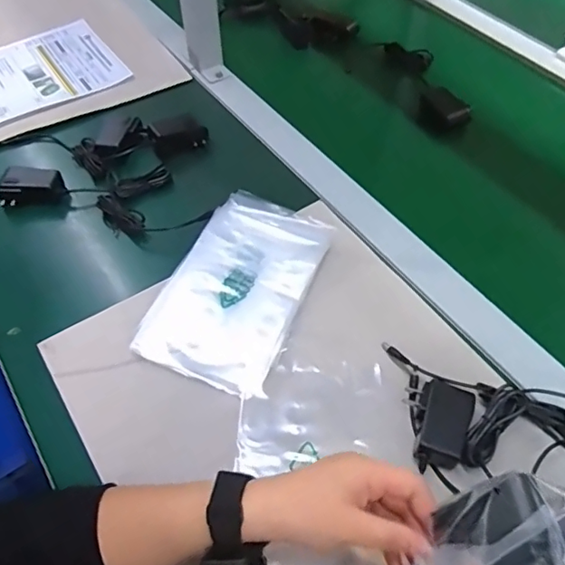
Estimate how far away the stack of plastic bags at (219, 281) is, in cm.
59.3
